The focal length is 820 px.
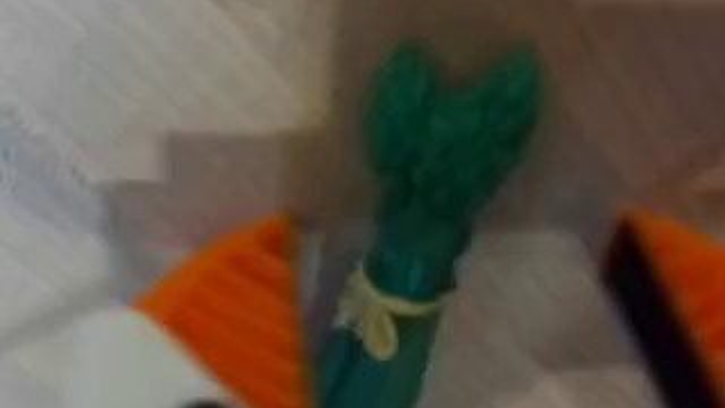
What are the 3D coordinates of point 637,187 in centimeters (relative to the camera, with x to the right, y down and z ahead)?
(6.0, -0.3, 19.5)

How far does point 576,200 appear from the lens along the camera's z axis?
194 mm

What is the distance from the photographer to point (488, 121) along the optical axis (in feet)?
0.629

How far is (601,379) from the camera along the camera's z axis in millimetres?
219

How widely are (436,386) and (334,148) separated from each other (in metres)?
0.071

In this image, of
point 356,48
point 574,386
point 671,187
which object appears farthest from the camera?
point 574,386

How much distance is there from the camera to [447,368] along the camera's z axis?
0.692 ft

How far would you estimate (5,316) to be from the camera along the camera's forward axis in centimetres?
19.0

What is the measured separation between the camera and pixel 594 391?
0.221m

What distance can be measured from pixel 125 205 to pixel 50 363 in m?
0.049

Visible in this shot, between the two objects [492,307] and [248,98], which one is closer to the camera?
[248,98]

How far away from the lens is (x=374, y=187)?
0.194 meters

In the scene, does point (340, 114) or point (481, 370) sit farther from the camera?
point (481, 370)

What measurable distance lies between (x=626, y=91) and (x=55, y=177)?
0.408ft

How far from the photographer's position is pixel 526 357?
21.2 centimetres

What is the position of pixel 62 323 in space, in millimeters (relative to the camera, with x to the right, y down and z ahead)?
(-73, 29, 192)

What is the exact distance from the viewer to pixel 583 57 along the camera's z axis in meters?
0.180

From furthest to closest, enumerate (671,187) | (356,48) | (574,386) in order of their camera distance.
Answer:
1. (574,386)
2. (671,187)
3. (356,48)

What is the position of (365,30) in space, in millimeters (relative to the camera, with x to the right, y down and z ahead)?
(0, -35, 171)

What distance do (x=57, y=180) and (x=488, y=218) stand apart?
0.098 meters

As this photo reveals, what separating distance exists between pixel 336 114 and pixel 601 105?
0.056 m

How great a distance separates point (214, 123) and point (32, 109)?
0.039 metres

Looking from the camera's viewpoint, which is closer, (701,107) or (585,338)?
(701,107)
